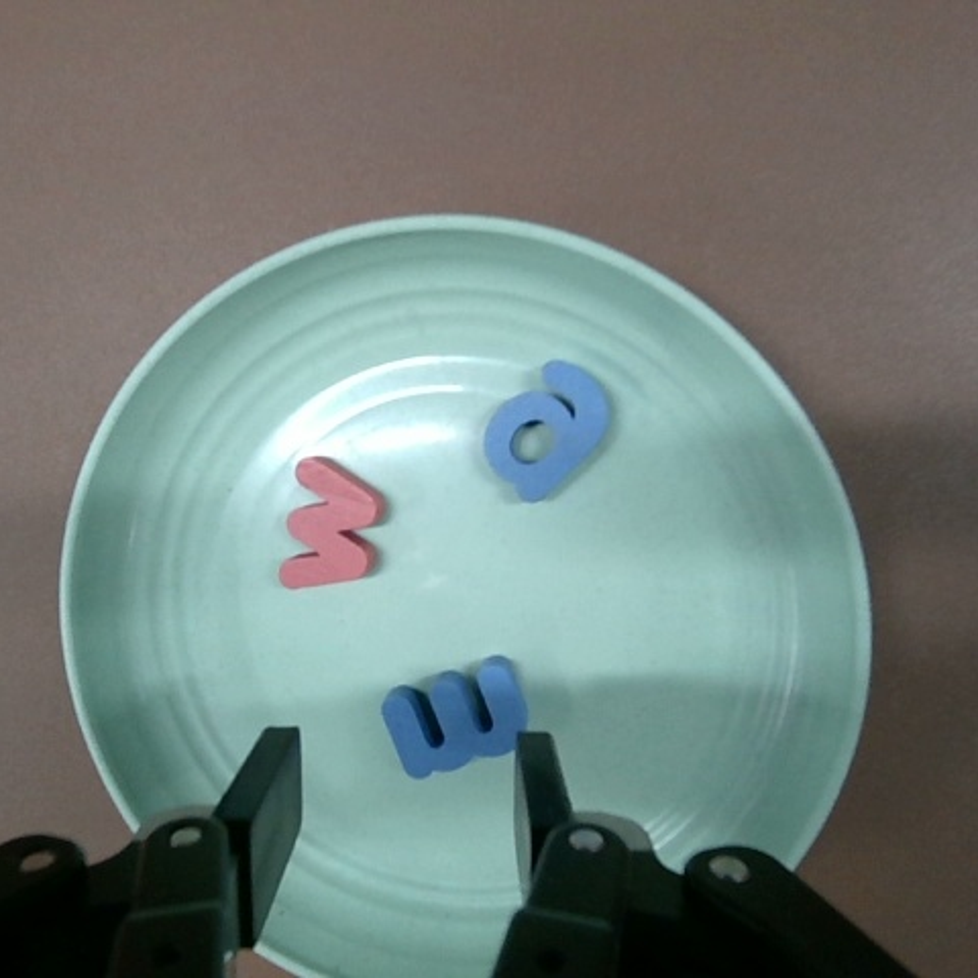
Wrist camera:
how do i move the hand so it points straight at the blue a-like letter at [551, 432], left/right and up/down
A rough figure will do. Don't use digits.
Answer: one inch right; three inches up
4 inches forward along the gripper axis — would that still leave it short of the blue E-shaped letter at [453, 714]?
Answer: no
